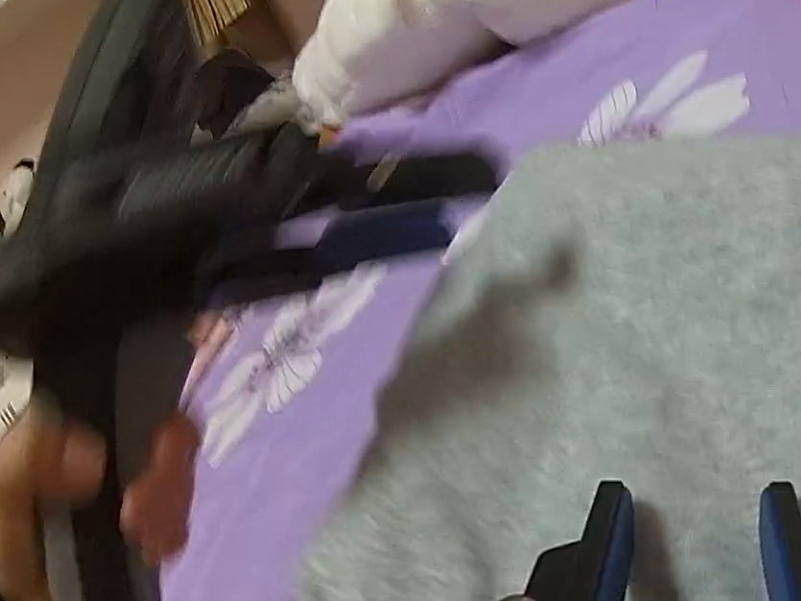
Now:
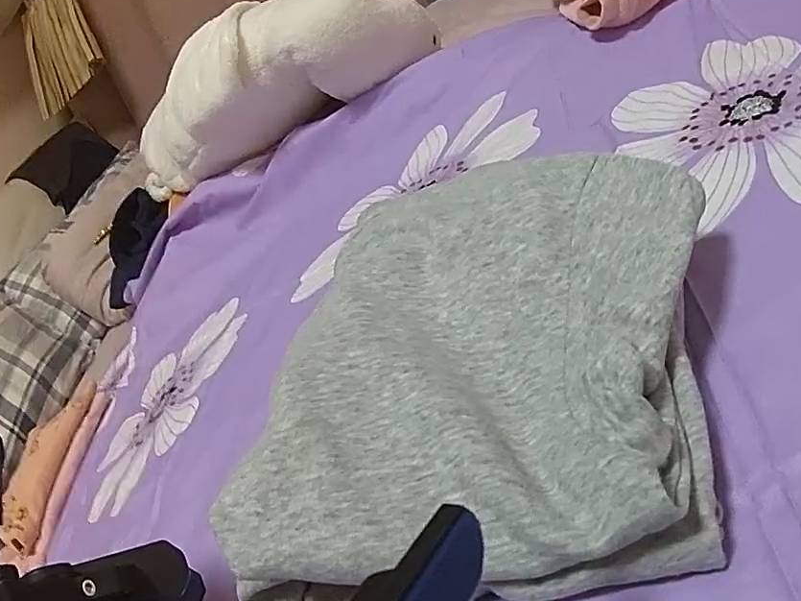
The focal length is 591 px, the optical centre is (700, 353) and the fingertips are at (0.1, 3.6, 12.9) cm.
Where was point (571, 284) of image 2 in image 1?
out of view
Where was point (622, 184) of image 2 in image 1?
out of view
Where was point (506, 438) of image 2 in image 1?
[713, 520]
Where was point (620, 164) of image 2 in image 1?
out of view
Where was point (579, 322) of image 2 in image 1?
out of view
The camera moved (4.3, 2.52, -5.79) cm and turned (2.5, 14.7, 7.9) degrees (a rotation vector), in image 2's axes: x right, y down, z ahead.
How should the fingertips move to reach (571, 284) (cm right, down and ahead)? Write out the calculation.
In image 1: out of view, so can't triangulate
Depth by eye ~ 22.7 cm
Right of the camera ~ -5.1 cm
Down from the camera ~ -2.7 cm
Offset = (right, down, depth) - fingertips = (-5.1, -2.7, 22.7) - (0.1, 3.6, 12.9) = (-5.2, -6.3, 9.8) cm
Would closing now pinch that exact spot? no
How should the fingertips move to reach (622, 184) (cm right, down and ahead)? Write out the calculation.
In image 1: out of view, so can't triangulate
Depth by eye ~ 24.7 cm
Right of the camera ~ -3.4 cm
Down from the camera ~ -7.3 cm
Offset = (right, down, depth) - fingertips = (-3.4, -7.3, 24.7) - (0.1, 3.6, 12.9) = (-3.5, -10.9, 11.8) cm
Would closing now pinch that exact spot? no
